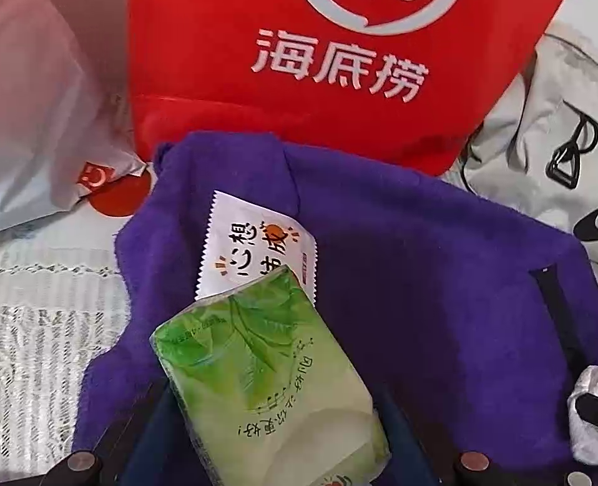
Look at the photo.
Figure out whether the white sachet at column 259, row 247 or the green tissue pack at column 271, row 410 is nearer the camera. green tissue pack
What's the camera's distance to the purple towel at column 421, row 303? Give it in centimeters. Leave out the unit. 22.8
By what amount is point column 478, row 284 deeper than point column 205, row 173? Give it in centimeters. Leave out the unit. 5.3
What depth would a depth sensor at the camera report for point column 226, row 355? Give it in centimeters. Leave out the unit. 10.8
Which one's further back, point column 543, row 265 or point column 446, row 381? point column 543, row 265
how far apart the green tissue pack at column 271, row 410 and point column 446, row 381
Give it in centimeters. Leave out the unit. 14.2
